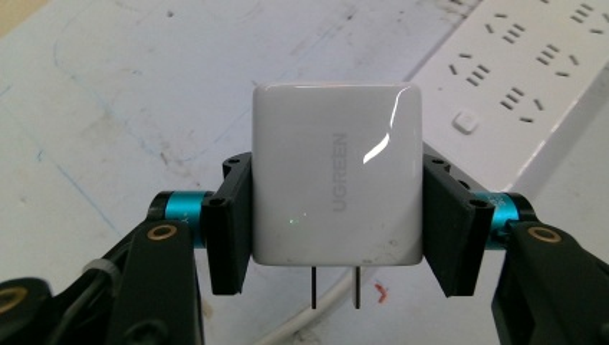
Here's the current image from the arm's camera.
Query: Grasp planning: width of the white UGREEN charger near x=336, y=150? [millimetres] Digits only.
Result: 49
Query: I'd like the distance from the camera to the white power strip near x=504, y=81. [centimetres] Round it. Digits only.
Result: 20
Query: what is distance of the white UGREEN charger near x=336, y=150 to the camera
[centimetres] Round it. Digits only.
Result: 9
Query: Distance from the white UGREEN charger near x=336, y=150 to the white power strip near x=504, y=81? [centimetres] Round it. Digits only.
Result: 17
